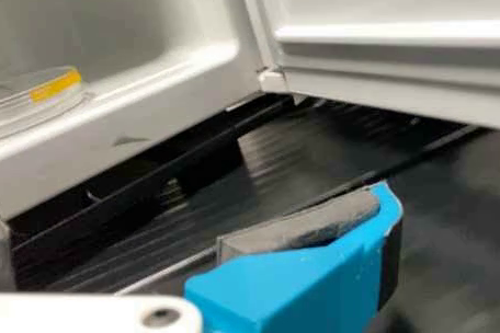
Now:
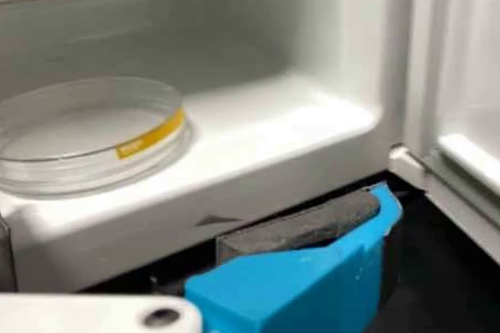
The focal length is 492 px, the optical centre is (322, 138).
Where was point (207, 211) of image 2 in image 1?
[118, 134]
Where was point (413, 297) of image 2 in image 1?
[297, 160]
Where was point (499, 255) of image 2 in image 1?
[335, 94]
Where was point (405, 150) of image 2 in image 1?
[268, 70]
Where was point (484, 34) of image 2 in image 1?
out of view
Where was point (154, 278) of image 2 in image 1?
[90, 194]
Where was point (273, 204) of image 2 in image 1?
[172, 125]
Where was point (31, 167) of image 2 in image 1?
out of view
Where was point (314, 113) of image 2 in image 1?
[189, 63]
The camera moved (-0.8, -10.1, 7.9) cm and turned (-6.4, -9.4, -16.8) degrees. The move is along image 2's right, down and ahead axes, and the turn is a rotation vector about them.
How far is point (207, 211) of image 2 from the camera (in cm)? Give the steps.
Same point in image 1: (118, 134)
Lens distortion: small
Corrected for the turn = (118, 134) rotated by (6.4, 9.4, 16.8) degrees = (221, 36)
Parallax in y = 36 - 211 = -175 px
Pixels from centre = 36 - 138 = -102 px
Depth = (focal length × move down - pixels from centre × move ahead) / parallax = (492 × (-10.1) - (-102) × 7.9) / (-175) = (-4969.2 - (-805.8)) / (-175) = -4163.4 / (-175) = 23.8 cm
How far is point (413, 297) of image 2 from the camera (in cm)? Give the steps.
Same point in image 1: (297, 160)
Lens distortion: small
Corrected for the turn = (297, 160) rotated by (6.4, 9.4, 16.8) degrees = (380, 109)
Parallax in y = 109 - 297 = -188 px
Pixels from centre = 109 - 138 = -29 px
Depth = (focal length × move down - pixels from centre × move ahead) / parallax = (492 × (-10.1) - (-29) × 7.9) / (-188) = (-4969.2 - (-229.1)) / (-188) = -4740.1 / (-188) = 25.2 cm
